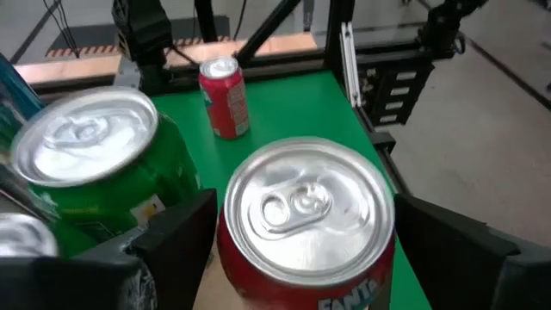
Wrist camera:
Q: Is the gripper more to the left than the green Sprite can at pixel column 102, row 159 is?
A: no
